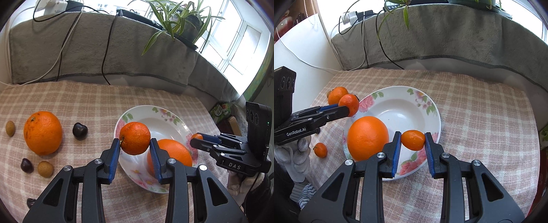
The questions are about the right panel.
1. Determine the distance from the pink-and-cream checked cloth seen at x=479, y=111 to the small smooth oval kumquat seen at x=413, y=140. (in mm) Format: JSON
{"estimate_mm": 159}
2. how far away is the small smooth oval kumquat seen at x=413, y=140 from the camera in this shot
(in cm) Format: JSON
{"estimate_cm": 11}
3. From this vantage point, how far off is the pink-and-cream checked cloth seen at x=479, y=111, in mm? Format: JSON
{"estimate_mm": 185}
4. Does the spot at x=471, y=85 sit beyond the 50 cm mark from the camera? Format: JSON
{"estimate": false}
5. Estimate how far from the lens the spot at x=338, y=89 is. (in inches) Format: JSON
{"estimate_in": 10}
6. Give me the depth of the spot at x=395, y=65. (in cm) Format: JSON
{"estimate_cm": 34}
